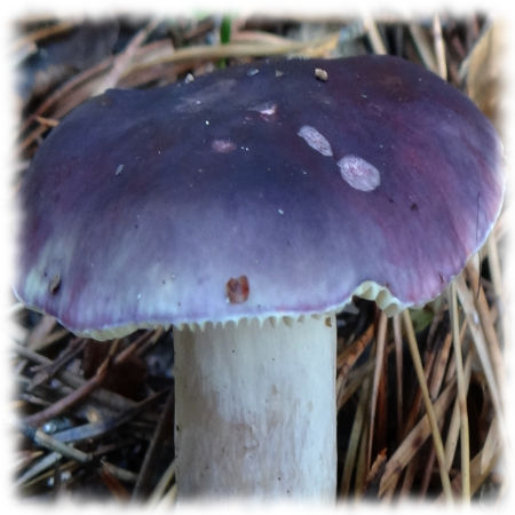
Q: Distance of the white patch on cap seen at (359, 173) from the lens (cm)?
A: 16.8 centimeters
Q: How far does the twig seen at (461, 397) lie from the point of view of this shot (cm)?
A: 21.1 centimeters
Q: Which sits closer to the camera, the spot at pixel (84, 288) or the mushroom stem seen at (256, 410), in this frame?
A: the spot at pixel (84, 288)
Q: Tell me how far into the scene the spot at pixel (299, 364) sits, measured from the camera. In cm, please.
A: 19.2 centimeters
